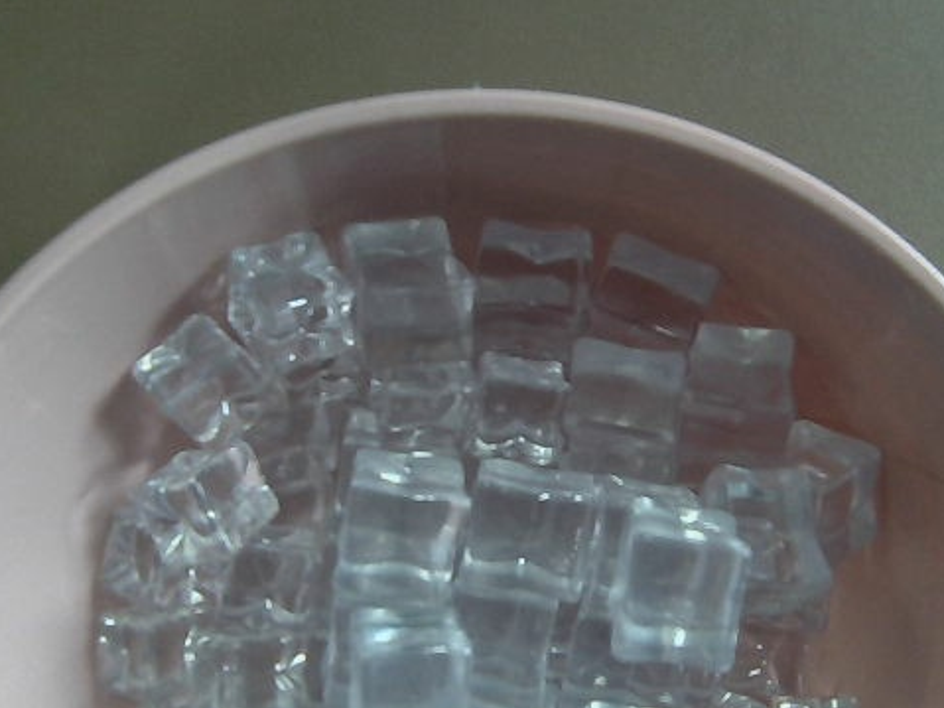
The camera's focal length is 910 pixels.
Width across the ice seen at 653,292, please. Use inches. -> roughly 0.9 inches
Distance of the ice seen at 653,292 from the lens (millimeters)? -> Looks like 185 millimeters.
